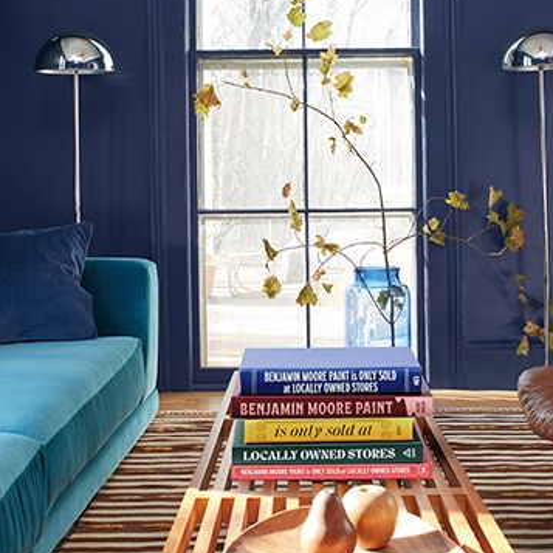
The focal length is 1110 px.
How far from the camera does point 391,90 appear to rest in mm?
5501

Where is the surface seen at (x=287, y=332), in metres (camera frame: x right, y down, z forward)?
(0.05, 0.28, 5.49)

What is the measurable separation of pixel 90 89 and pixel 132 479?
2418 millimetres

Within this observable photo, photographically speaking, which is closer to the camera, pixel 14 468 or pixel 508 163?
pixel 14 468

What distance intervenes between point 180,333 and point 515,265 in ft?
5.38

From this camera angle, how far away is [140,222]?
535 centimetres

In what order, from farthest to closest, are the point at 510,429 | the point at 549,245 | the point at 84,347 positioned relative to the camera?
the point at 549,245, the point at 510,429, the point at 84,347

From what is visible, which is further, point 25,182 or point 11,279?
point 25,182

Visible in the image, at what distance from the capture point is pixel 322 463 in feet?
6.06

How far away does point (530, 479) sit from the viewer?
3476mm

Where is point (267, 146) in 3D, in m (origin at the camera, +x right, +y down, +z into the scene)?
(-0.05, -0.64, 5.50)

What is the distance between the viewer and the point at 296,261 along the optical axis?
545 centimetres

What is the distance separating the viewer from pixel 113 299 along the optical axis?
4173 millimetres

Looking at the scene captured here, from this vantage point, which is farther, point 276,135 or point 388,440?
point 276,135

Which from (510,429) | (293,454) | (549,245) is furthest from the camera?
(549,245)

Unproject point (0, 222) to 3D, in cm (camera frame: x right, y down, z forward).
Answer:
(-132, -26, 533)

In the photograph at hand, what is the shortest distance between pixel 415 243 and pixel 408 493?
3.71 metres

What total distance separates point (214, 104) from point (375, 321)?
3.99ft

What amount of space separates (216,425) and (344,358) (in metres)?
0.30

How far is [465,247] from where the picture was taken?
5.29m

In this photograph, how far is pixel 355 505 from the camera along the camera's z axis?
1414mm

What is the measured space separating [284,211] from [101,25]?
1.24 meters

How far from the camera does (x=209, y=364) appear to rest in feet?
18.0
